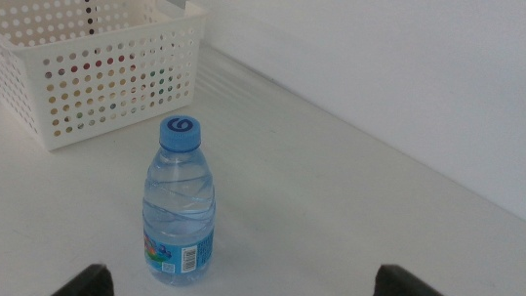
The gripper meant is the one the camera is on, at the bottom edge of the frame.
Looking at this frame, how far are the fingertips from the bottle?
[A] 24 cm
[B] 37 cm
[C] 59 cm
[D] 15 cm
[A]
